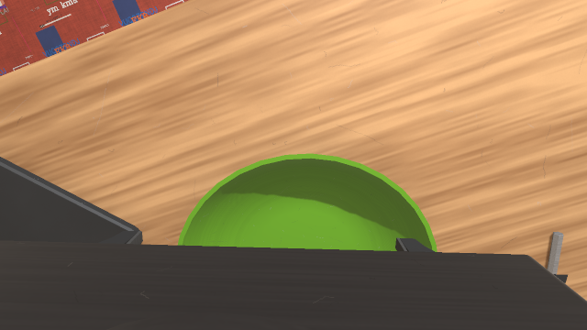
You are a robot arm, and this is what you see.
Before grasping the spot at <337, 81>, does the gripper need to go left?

No.

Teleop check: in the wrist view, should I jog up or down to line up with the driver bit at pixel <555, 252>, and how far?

Down by 6.3 cm.

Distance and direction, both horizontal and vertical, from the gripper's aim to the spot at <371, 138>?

Right by 6.3 cm and up by 2.2 cm.

